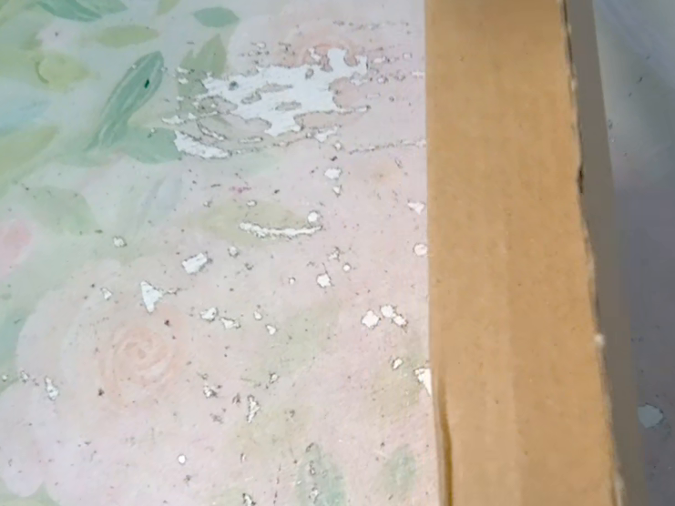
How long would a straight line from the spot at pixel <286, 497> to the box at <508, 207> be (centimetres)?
My estimate is 18.3 centimetres.

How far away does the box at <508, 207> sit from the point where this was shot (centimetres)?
Close to 12.3 centimetres.

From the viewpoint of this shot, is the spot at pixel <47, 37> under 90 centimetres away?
Yes.

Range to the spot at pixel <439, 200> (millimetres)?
About 131 millimetres.

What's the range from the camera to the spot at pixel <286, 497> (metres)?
It's 0.264 metres away.

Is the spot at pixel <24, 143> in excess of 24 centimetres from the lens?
Yes.

